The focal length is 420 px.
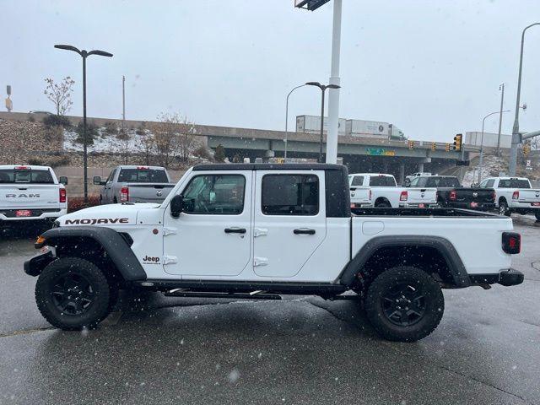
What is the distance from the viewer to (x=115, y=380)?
12.4 feet

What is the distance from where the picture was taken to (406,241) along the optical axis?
180 inches

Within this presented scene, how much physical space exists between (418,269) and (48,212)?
8873 millimetres

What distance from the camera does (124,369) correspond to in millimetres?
3973

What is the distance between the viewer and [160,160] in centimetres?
3591

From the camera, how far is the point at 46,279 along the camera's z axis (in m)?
4.79

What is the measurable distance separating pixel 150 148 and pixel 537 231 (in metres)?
30.2

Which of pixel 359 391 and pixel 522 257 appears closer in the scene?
pixel 359 391

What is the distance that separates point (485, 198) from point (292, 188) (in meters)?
14.0

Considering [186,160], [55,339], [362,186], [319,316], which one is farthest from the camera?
[186,160]

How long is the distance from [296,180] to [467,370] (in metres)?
2.57

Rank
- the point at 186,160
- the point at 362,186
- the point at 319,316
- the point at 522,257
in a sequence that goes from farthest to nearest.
the point at 186,160 > the point at 362,186 > the point at 522,257 > the point at 319,316

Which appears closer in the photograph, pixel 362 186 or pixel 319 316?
pixel 319 316

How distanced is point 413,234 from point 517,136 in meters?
25.4

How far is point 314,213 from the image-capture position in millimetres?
4727

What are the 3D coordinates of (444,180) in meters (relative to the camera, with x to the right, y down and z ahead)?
(8.07, -1.00, 19.67)

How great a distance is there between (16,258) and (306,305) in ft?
20.3

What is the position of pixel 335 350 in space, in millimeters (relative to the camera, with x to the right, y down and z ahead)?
(691, 1564, 4484)

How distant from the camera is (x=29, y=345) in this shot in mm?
4457

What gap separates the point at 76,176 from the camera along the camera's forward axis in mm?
28125

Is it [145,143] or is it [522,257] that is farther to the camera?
[145,143]

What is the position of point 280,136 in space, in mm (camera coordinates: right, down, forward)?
(1277, -8018, 51406)

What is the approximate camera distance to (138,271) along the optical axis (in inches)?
187
